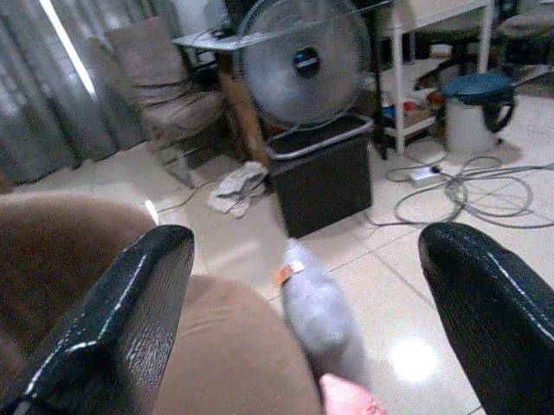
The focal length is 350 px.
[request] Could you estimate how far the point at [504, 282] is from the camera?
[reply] 6.9 cm.
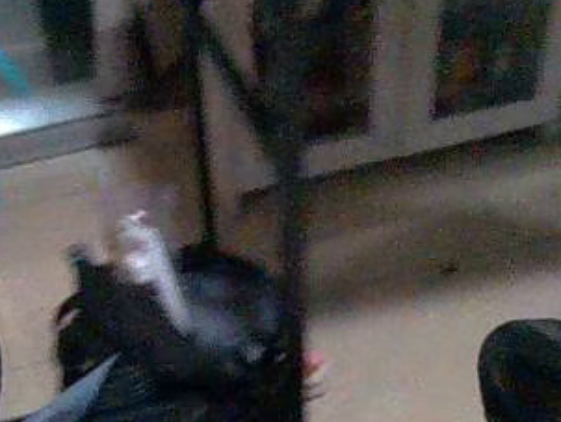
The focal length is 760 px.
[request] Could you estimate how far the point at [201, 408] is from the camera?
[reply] 83.7 cm.
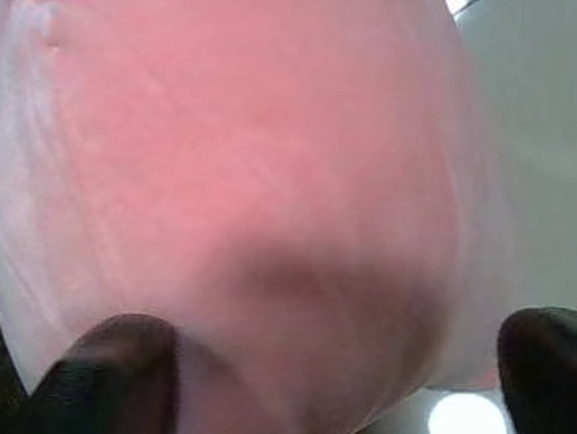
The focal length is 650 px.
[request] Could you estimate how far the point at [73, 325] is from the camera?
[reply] 11.1 cm.
